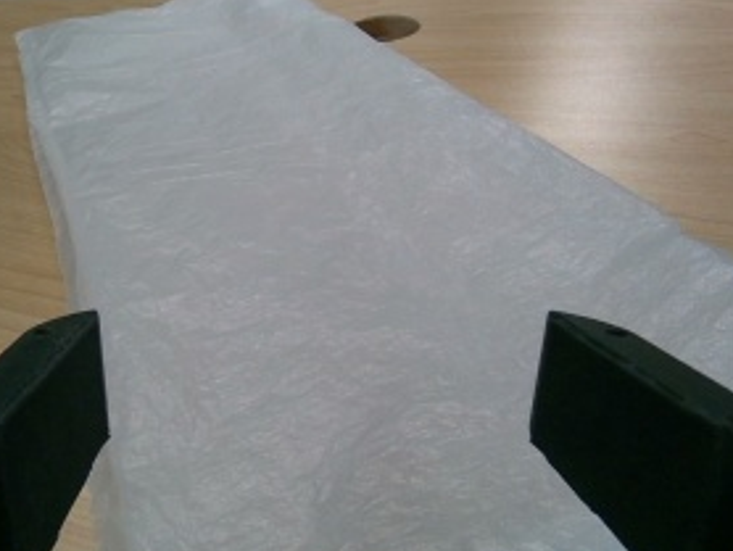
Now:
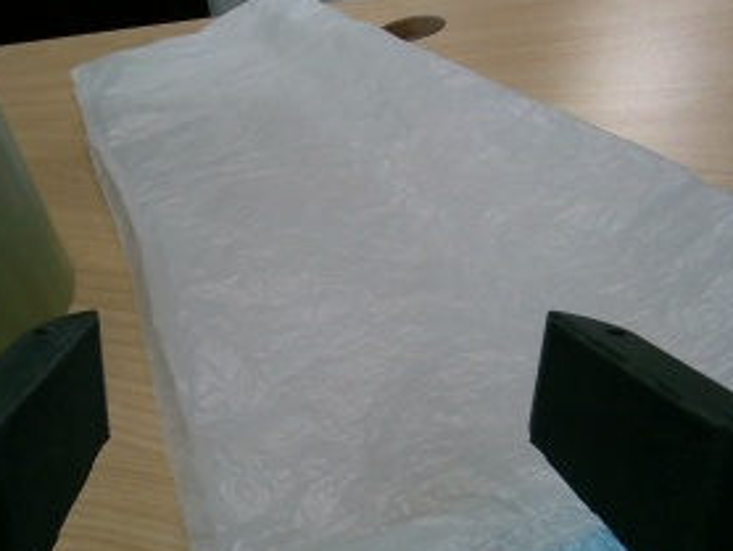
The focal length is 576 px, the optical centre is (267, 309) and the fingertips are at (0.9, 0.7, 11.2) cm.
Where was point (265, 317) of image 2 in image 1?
[210, 344]
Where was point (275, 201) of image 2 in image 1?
[230, 209]
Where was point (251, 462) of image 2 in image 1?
[184, 519]
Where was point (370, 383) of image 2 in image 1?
[323, 430]
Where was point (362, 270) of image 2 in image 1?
[320, 296]
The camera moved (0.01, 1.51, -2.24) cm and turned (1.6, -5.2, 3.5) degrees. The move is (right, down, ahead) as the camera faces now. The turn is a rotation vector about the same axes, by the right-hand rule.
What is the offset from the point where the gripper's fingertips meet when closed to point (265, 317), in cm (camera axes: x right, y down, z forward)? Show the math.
Same point in image 1: (210, 344)
Lens distortion: small
Corrected for the turn = (210, 344) rotated by (-1.6, 5.2, -3.5) degrees = (265, 362)
Disparity in y = 362 − 317 = 45 px
Pixels from centre = 362 − 309 = 53 px
Depth = (focal length × move down − pixels from centre × move ahead) ÷ disparity = (576 × 1.51 − 53 × (-2.24)) ÷ 45 = (869.76 − (-118.72)) ÷ 45 = 988.48 ÷ 45 = 22.0 cm
Right of the camera = (x − centre x) × depth ÷ focal length = (265 − 267) × 22.0 ÷ 576 = -0.1 cm
Down from the camera = (y − centre y) × depth ÷ focal length = (317 − 309) × 22.0 ÷ 576 = 0.3 cm
From the fingertips = (right, down, depth) − fingertips = (-0.1, 0.3, 22.0) − (0.9, 0.7, 11.2) = (-1.0, -0.4, 10.8) cm
Between the fingers? no
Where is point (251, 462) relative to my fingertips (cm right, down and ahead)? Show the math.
Same point in image 1: (184, 519)
Lens distortion: small
Corrected for the turn = (184, 519) rotated by (-1.6, 5.2, -3.5) degrees = (250, 539)
Disparity in y = 539 − 462 = 77 px
Pixels from centre = 539 − 309 = 230 px
Depth = (focal length × move down − pixels from centre × move ahead) ÷ disparity = (576 × 1.51 − 230 × (-2.24)) ÷ 77 = (869.76 − (-515.2)) ÷ 77 = 1384.96 ÷ 77 = 18.0 cm
Right of the camera = (x − centre x) × depth ÷ focal length = (251 − 267) × 18.0 ÷ 576 = -0.5 cm
Down from the camera = (y − centre y) × depth ÷ focal length = (462 − 309) × 18.0 ÷ 576 = 4.8 cm
From the fingertips = (right, down, depth) − fingertips = (-0.5, 4.8, 18.0) − (0.9, 0.7, 11.2) = (-1.4, 4.1, 6.8) cm
Between the fingers? no
